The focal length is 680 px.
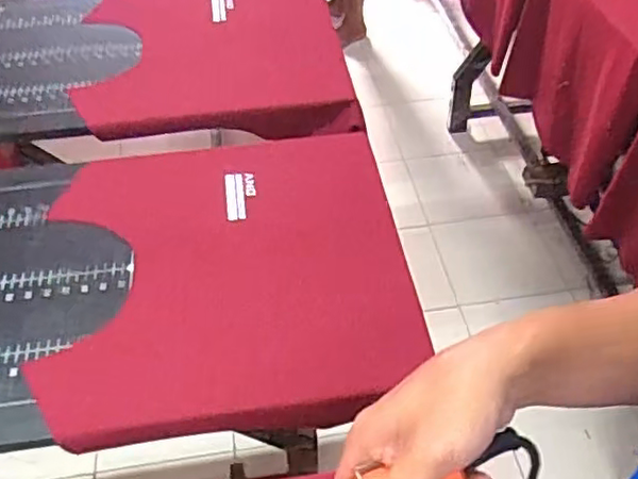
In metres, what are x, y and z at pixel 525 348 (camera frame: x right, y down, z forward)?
(0.113, 0.060, 0.373)

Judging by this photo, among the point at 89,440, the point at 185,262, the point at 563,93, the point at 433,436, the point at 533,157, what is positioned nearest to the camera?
the point at 433,436

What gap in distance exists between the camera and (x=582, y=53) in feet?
4.527

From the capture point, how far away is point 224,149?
3.017 ft

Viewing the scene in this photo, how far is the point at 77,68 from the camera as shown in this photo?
1.128 metres

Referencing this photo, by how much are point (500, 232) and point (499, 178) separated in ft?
0.814

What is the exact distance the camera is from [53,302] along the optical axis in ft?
2.481

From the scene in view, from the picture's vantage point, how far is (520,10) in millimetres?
1602

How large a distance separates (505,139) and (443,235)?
0.583 m

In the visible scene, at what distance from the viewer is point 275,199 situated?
89.0 centimetres

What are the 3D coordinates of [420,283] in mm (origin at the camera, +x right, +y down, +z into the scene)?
(304, 132, 2044)

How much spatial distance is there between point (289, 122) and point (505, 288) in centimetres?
126.0

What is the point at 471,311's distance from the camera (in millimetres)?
1890

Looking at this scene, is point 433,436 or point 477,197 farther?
point 477,197

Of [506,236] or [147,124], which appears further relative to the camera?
[506,236]

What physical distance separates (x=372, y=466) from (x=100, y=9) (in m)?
1.045

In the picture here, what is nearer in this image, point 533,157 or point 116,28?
point 116,28

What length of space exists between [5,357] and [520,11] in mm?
1365

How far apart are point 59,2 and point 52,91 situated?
0.346 m

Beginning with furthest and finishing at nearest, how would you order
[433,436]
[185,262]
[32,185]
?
[32,185], [185,262], [433,436]

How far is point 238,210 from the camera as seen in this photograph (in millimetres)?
866

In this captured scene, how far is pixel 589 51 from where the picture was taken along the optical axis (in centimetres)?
137.8

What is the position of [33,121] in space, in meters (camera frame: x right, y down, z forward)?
(-0.424, -0.174, 1.022)
